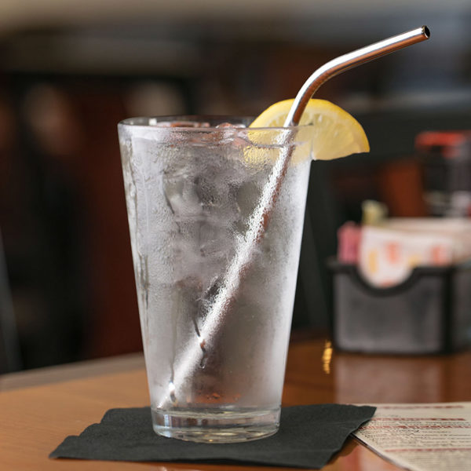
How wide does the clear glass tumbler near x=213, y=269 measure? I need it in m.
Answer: That'd be about 0.073 meters.
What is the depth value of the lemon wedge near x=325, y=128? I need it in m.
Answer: 0.570 meters from the camera.
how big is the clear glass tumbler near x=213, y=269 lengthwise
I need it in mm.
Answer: Maybe 146 millimeters.
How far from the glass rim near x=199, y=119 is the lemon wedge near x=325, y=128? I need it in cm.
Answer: Approximately 6.7 centimeters.
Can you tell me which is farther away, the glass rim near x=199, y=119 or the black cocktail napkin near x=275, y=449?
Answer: The glass rim is the more distant one.
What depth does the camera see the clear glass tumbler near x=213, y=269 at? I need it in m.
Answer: 0.529 meters.
